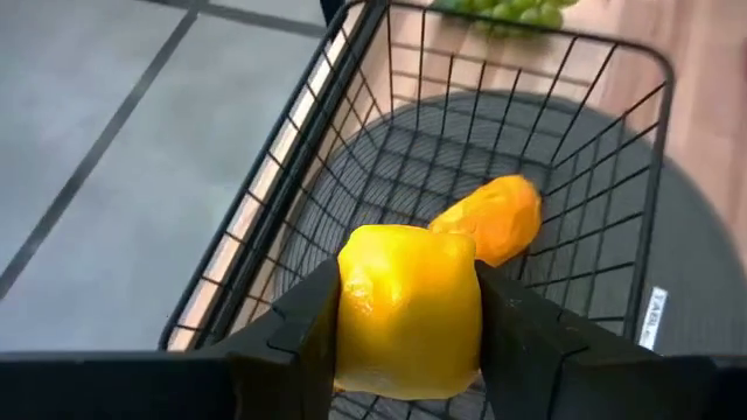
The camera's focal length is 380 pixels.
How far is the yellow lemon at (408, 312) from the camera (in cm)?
9.1
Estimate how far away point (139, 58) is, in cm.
171.8
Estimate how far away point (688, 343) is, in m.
0.274
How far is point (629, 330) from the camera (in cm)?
17.4
